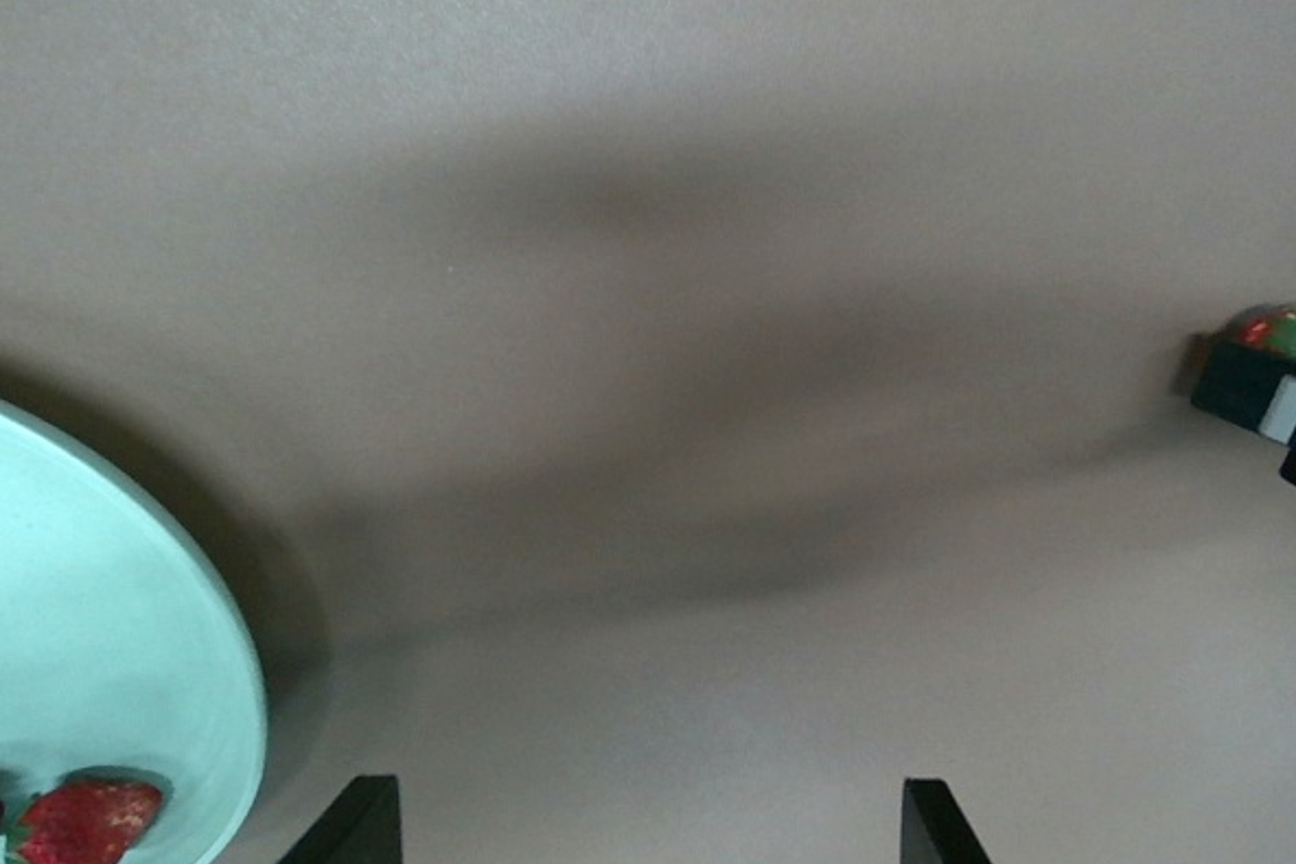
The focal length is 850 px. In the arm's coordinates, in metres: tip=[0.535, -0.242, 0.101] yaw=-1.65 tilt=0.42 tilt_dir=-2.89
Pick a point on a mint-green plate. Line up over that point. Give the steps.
Mint-green plate: at (128, 663)
Spot straight below the gripper: (621, 521)
Gap right in the picture ≈ -0.147 m
Gap up in the picture ≈ -0.028 m
Picture right, in the arm's axes = (cos(yaw), sin(yaw)) = (cos(-1.65), sin(-1.65)) = (-0.079, -0.997)
Picture up, in the arm's axes = (-sin(yaw), cos(yaw)) = (0.997, -0.079)
Move = gap right * picture right + gap up * picture up = -0.147 * (-0.079, -0.997) + (-0.028) * (0.997, -0.079) = (-0.016, 0.149) m
New position = tip + move = (0.535, -0.242) + (-0.016, 0.149) = (0.519, -0.093) m
Distance to move = sqrt((-0.016)^2 + 0.149^2) = 0.150 m
Lined up before moving (within 0.02 m)? 0.150 >= 0.02, so no
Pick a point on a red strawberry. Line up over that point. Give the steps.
Red strawberry: at (79, 827)
Spot straight below the gripper: (621, 521)
Gap right in the picture ≈ -0.165 m
Gap up in the picture ≈ -0.070 m
Picture right, in the arm's axes = (cos(yaw), sin(yaw)) = (cos(-1.65), sin(-1.65)) = (-0.079, -0.997)
Picture up, in the arm's axes = (-sin(yaw), cos(yaw)) = (0.997, -0.079)
Move = gap right * picture right + gap up * picture up = -0.165 * (-0.079, -0.997) + (-0.070) * (0.997, -0.079) = (-0.057, 0.170) m
New position = tip + move = (0.535, -0.242) + (-0.057, 0.170) = (0.478, -0.072) m
Distance to move = sqrt((-0.057)^2 + 0.170^2) = 0.179 m
Lined up before moving (within 0.02 m)? 0.179 >= 0.02, so no
